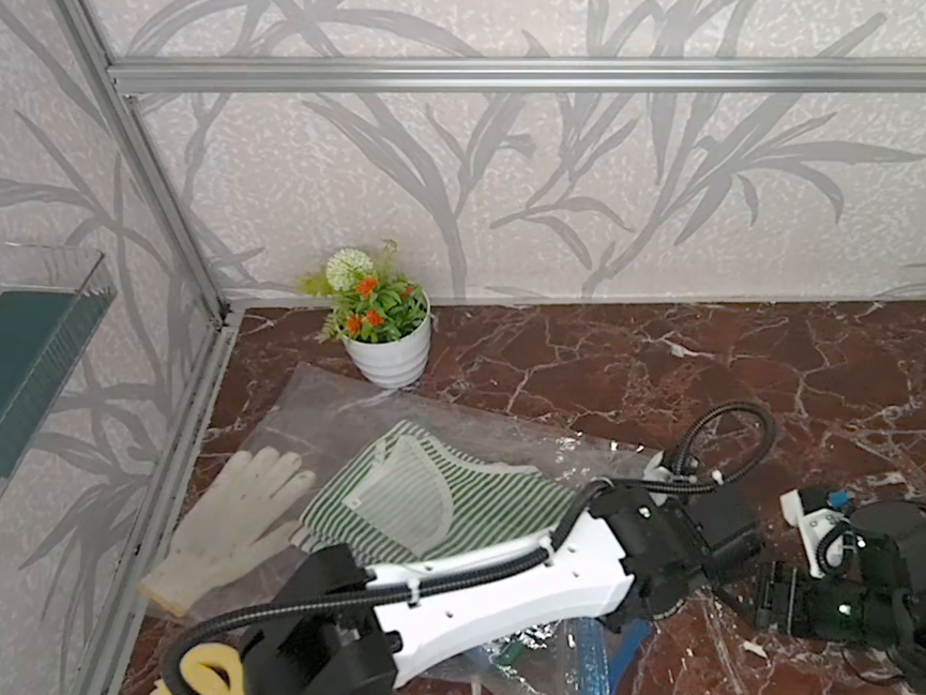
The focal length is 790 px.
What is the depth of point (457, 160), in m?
1.083
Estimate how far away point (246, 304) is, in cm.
125.1
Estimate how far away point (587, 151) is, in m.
1.073
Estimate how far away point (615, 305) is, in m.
1.248
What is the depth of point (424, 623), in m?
0.468
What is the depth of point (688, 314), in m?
1.224
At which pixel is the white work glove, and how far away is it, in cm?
(254, 488), 101.6 cm
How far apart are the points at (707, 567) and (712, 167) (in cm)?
64.8
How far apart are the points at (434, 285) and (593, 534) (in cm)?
76.8
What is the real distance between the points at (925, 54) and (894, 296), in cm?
41.4
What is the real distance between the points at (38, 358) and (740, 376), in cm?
85.5
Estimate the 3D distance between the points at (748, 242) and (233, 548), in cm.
83.3
